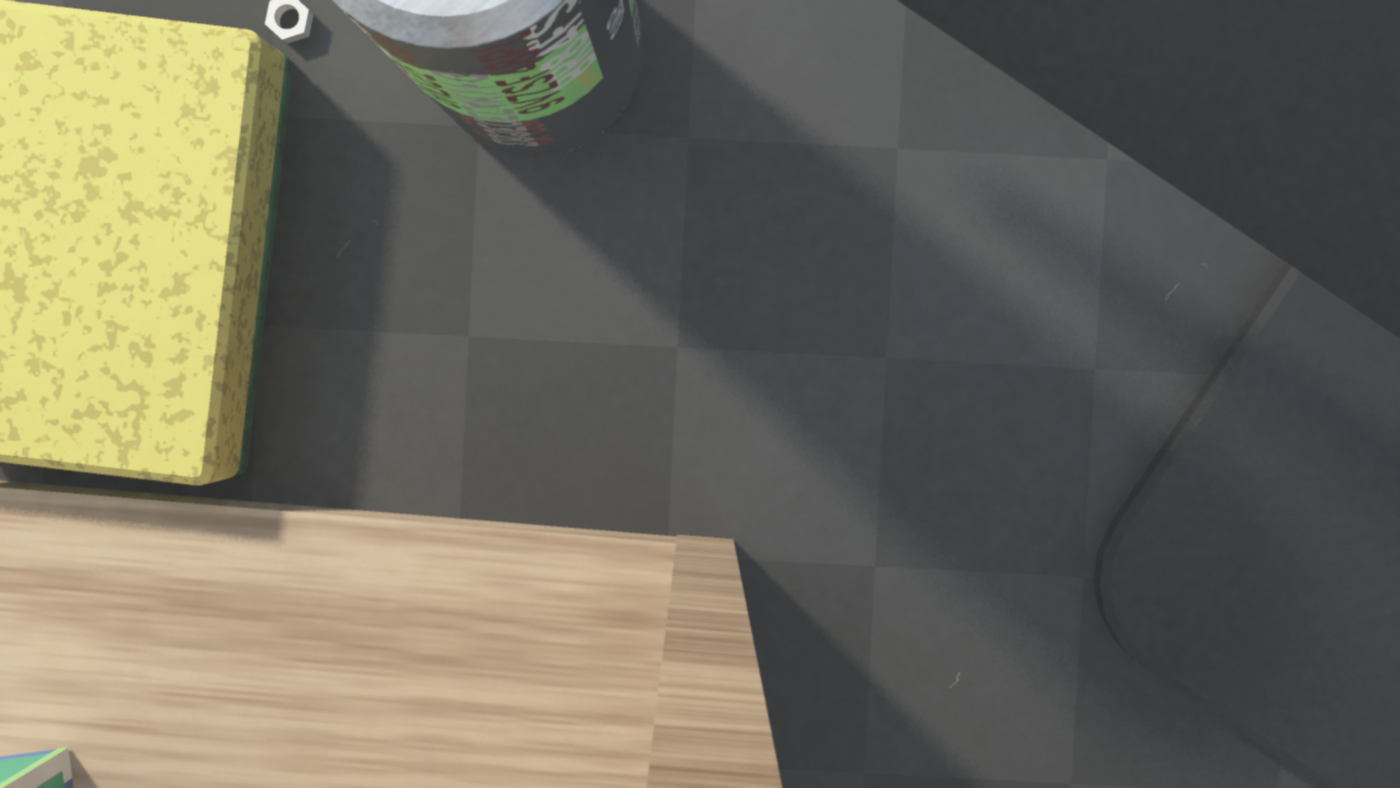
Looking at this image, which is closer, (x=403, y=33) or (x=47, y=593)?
(x=403, y=33)

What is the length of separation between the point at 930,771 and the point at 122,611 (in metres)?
0.202

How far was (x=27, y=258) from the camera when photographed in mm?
336

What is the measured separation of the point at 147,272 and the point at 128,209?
1.5 centimetres

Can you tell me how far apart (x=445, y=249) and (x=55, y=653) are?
5.32 inches

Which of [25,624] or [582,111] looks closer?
[582,111]

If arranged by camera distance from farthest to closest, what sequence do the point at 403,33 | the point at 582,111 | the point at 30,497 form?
the point at 30,497 → the point at 582,111 → the point at 403,33

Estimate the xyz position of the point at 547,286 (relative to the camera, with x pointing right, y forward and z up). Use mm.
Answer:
(-38, 366, 27)

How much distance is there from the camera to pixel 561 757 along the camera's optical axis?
1.163 ft

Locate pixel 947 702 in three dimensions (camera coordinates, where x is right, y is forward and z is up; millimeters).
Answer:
(62, 368, -77)

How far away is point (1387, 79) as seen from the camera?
0.189 metres

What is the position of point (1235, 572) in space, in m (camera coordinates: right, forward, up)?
(0.130, 0.358, -0.043)

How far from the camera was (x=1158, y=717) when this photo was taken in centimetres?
36.9

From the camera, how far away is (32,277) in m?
0.336

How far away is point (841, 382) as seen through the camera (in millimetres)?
367

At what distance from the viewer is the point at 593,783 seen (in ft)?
1.164

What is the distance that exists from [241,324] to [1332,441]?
26.4 centimetres

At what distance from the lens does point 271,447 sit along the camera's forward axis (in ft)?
1.204

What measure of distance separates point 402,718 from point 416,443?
2.64 inches

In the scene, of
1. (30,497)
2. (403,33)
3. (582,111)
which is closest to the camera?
(403,33)

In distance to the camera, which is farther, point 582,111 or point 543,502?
point 543,502

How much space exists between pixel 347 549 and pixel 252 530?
0.023 m

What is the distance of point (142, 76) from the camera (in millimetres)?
335
